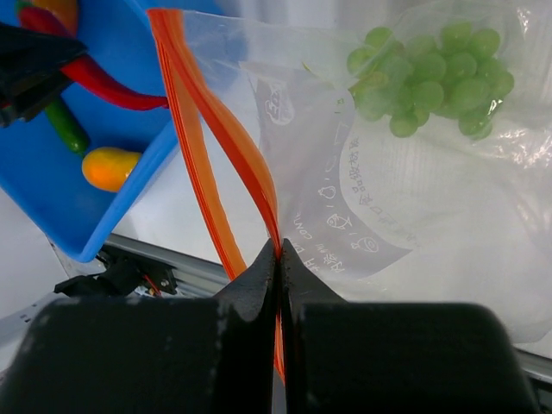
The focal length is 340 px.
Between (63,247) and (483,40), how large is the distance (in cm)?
50.1

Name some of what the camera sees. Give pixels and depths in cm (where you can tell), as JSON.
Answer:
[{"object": "zipper", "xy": [169, 39]}, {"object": "zip-top bag", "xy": [405, 216], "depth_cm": 33.1}]

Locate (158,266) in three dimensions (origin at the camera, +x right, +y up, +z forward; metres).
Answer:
(-0.205, -0.116, 0.589)

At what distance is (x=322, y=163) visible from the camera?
1.124 ft

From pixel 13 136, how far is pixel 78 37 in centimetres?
17.0

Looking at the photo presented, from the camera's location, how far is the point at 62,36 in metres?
0.311

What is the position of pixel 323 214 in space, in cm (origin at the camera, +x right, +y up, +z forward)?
(5.8, -1.3, 36.9)

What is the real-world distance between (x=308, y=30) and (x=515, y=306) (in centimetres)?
36.1

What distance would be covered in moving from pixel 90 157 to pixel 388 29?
0.377 m

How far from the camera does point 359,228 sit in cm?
36.2

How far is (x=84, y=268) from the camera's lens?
2.554 ft

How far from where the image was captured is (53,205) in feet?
1.437

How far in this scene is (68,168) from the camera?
46.5 cm

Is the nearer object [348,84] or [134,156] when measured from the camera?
[348,84]

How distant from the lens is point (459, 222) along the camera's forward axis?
318mm

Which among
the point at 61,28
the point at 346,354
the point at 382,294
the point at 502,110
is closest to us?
the point at 346,354

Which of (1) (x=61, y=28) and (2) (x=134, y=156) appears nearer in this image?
(1) (x=61, y=28)

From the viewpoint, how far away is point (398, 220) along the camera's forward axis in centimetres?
33.7
